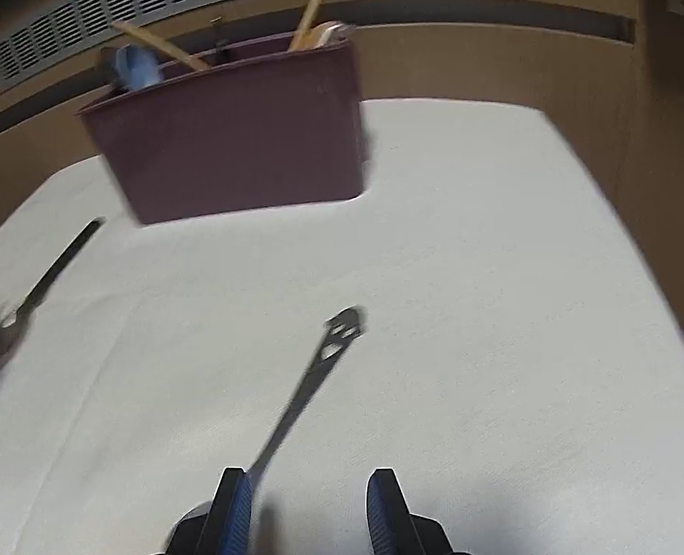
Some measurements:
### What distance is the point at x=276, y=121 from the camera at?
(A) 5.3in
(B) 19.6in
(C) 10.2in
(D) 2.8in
C

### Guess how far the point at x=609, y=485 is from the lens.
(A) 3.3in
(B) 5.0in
B

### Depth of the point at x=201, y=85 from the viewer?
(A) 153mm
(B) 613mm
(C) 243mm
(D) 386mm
C

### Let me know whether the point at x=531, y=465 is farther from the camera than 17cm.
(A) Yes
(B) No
B

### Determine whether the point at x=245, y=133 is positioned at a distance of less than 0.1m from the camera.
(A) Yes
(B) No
B

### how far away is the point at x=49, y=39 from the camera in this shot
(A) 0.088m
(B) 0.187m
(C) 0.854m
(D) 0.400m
D

